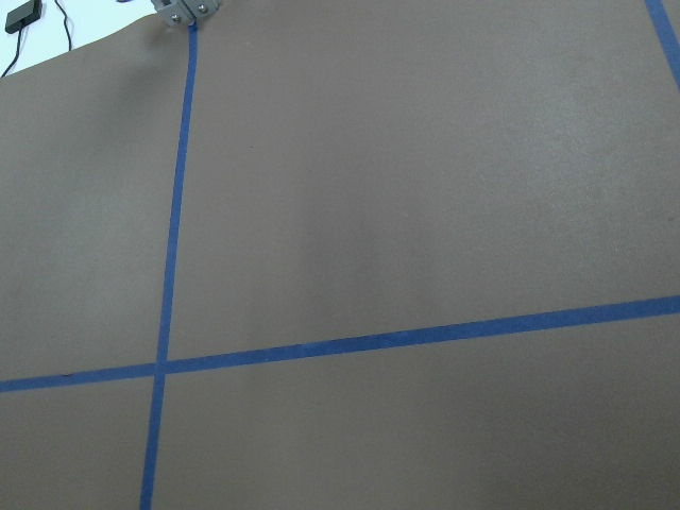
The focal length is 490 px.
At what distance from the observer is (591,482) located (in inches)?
10.18

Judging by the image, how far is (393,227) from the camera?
1.165 ft

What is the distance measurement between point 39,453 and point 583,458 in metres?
0.395

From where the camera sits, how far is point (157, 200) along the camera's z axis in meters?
0.448

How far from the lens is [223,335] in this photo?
1.216 feet

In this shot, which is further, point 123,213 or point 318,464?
point 123,213

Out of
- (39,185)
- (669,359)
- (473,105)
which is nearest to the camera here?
(669,359)

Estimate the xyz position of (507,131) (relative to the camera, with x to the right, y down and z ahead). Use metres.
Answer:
(0.120, -0.088, 0.352)

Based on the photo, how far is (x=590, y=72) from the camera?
1.138 feet

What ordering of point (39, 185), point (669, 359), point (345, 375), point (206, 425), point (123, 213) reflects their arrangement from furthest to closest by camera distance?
point (39, 185) > point (123, 213) > point (206, 425) > point (345, 375) > point (669, 359)

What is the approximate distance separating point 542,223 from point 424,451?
6.37 inches

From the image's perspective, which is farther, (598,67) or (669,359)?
(598,67)

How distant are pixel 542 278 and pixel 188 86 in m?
0.382

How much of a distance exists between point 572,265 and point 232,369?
0.241 metres

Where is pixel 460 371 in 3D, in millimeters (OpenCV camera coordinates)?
(74, 73, 303)

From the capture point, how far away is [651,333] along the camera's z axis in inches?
10.82

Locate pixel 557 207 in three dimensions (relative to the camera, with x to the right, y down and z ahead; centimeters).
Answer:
(14.1, -3.0, 31.9)

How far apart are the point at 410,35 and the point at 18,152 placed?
0.452 metres

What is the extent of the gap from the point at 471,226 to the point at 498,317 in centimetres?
6.5

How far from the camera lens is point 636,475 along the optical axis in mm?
253

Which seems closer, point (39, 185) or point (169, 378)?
point (169, 378)

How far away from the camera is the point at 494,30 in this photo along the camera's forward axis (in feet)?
1.277

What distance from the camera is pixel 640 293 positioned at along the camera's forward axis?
284 millimetres
